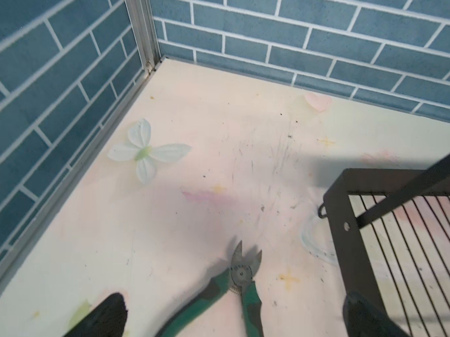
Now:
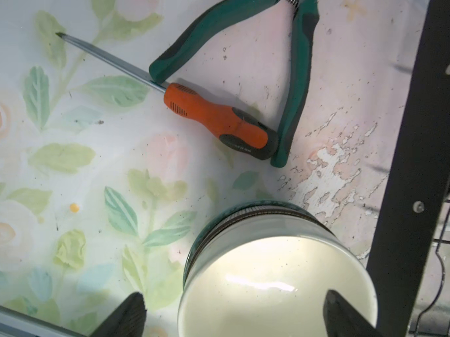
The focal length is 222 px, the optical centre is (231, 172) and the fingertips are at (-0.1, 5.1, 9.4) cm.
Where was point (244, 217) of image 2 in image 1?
out of view
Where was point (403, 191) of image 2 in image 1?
out of view
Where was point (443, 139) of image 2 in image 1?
out of view
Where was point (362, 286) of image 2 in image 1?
out of view
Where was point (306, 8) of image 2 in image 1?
[249, 298]
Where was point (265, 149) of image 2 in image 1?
out of view
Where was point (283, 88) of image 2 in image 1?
out of view
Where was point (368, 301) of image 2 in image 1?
out of view
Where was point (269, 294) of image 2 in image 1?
out of view
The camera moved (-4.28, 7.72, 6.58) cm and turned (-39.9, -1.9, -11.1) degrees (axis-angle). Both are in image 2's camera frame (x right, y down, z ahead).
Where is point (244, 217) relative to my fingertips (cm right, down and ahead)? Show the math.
In image 1: out of view, so can't triangulate
Depth by eye ≈ 14.7 cm
Right of the camera ≈ 0.9 cm
Down from the camera ≈ 2.8 cm
From the fingertips = (right, down, depth) − fingertips = (0.9, 2.8, 14.7) − (-0.1, 5.1, 9.4) = (1.0, -2.3, 5.3) cm
Is that point where the fingertips would close? no
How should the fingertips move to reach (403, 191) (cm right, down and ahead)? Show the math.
In image 1: out of view, so can't triangulate
Depth by eye ≈ 18.1 cm
Right of the camera ≈ 14.1 cm
Down from the camera ≈ 1.4 cm
From the fingertips = (right, down, depth) − fingertips = (14.1, 1.4, 18.1) − (-0.1, 5.1, 9.4) = (14.2, -3.7, 8.7) cm
Is that point where the fingertips would close? no
